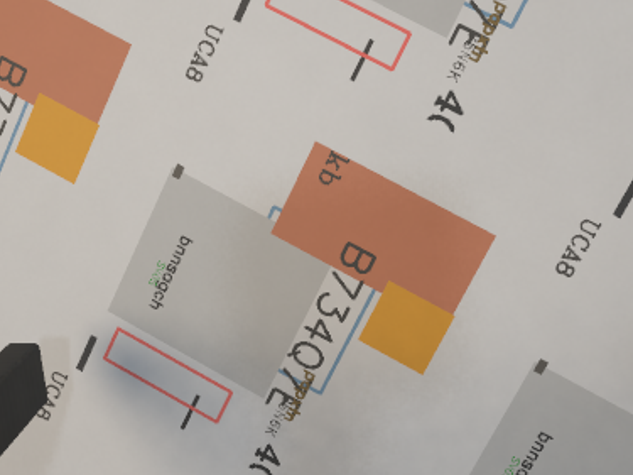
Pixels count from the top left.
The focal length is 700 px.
estimated depth of point column 181, row 110 (centimetres):
13
point column 238, row 426 range from camera (centimetres):
14
point column 350, row 325 depth (centimetres):
13
Euclidean point column 184, row 411–point column 31, row 330 (centimetres):
3
Distance (point column 449, row 193, point column 166, row 229) (centimetres):
5
nearer of point column 31, row 330 and point column 449, row 193:
point column 449, row 193
